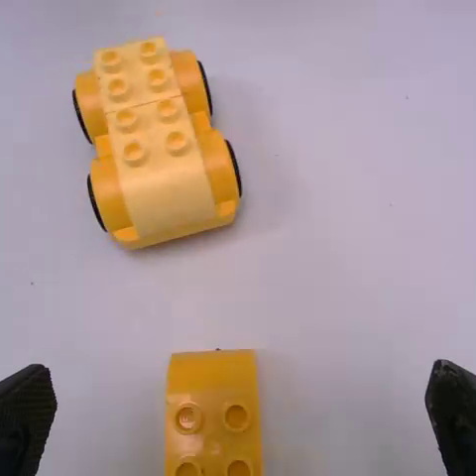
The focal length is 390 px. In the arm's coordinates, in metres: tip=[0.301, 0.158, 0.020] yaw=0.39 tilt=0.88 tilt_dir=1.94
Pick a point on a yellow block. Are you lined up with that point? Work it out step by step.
Yellow block: at (211, 414)
Where the gripper would land, going straight down: (237, 393)
Offset right in the picture ~ -0.009 m
Offset up in the picture ~ -0.006 m
Picture right, in the arm's axes = (cos(yaw), sin(yaw)) = (cos(0.39), sin(0.39)) = (0.925, 0.380)
Picture up, in the arm's axes = (-sin(yaw), cos(yaw)) = (-0.380, 0.925)
Move = offset right * picture right + offset up * picture up = -0.009 * (0.925, 0.380) + (-0.006) * (-0.380, 0.925) = (-0.006, -0.009) m
New position = tip + move = (0.301, 0.158) + (-0.006, -0.009) = (0.295, 0.149) m
Length of the move = sqrt((-0.006)**2 + (-0.009)**2) = 0.011 m
Lined up (within 0.02 m)? 0.011 < 0.02, so yes
